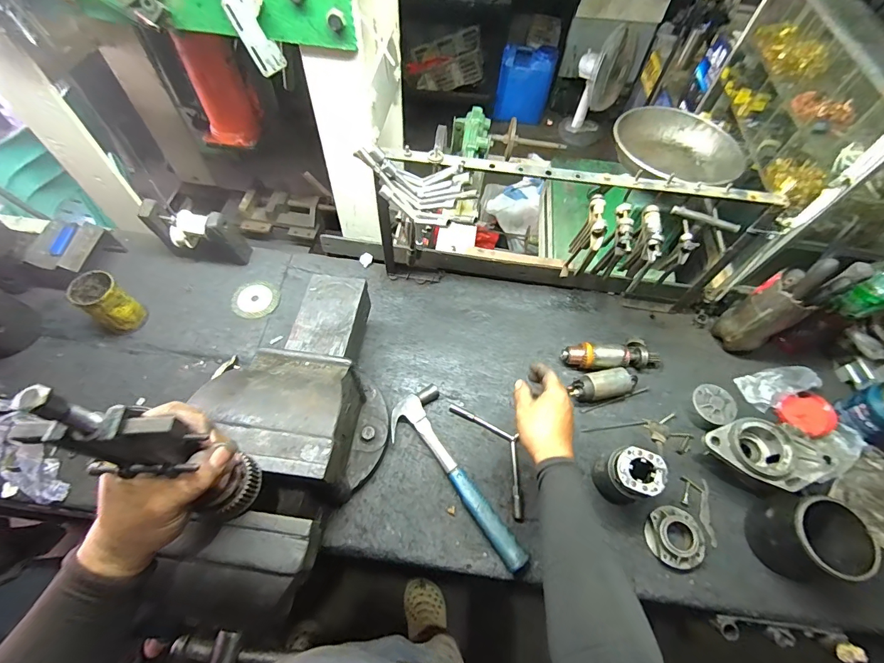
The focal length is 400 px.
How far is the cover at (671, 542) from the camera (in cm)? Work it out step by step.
Edges: (674, 506), (674, 570)
Actual size across the view ≈ 10.6 cm
Size in pixels = 570 - 506 = 64 px
Distance from the camera = focal length · actual size / size in pixels = 400 · 10.6 / 64 = 66.2 cm
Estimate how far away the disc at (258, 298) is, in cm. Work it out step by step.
Edges: (231, 300), (279, 300)
Actual size across the view ≈ 10.4 cm
Size in pixels = 279 - 231 = 48 px
Distance from the camera = focal length · actual size / size in pixels = 400 · 10.4 / 48 = 86.7 cm
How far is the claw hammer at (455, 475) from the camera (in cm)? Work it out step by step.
Edges: (413, 393), (512, 574)
Actual size across the view ≈ 35.3 cm
Size in pixels = √((512 - 413)² + (574 - 393)²) = 206 px
Distance from the camera = focal length · actual size / size in pixels = 400 · 35.3 / 206 = 68.5 cm
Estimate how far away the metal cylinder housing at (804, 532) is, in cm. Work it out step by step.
Edges: (745, 537), (875, 540)
Actual size across the view ≈ 20.4 cm
Size in pixels = √((875 - 745)² + (540 - 537)²) = 130 px
Distance from the camera = focal length · actual size / size in pixels = 400 · 20.4 / 130 = 62.8 cm
